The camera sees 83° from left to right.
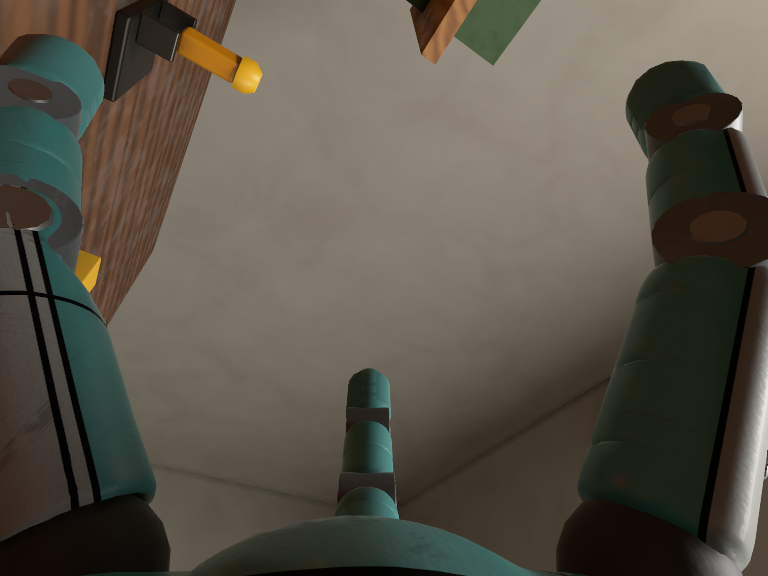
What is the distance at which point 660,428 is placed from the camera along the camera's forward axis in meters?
0.052

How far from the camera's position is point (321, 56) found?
4.648ft

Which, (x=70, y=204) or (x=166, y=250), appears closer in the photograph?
(x=70, y=204)

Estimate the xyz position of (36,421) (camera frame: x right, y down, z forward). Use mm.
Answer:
(-39, 15, 49)

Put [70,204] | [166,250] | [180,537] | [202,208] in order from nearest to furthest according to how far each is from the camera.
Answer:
[70,204]
[202,208]
[166,250]
[180,537]

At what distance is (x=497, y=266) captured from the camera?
2041 mm

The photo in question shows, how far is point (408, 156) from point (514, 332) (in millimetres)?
1200

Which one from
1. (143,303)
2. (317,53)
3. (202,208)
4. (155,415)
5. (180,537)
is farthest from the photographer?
(180,537)

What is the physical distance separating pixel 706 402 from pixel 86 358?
0.078 m

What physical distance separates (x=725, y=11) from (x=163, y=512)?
13.606 feet

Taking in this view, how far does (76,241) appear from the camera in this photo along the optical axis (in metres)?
0.067

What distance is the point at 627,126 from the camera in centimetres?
158.7

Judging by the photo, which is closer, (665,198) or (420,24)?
(665,198)

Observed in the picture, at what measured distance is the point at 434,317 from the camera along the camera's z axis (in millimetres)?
2276

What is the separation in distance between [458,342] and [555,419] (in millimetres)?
1032

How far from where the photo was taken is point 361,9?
4.357ft

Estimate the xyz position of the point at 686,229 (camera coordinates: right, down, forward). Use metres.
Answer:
(0.048, -0.009, 0.069)

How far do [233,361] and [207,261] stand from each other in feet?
2.471

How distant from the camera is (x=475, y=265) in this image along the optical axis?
6.676 ft

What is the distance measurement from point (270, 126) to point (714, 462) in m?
1.701

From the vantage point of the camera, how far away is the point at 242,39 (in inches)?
54.35

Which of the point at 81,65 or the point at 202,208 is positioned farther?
the point at 202,208

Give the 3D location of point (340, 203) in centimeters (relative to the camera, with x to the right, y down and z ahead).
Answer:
(-18.0, -35.0, 179.7)
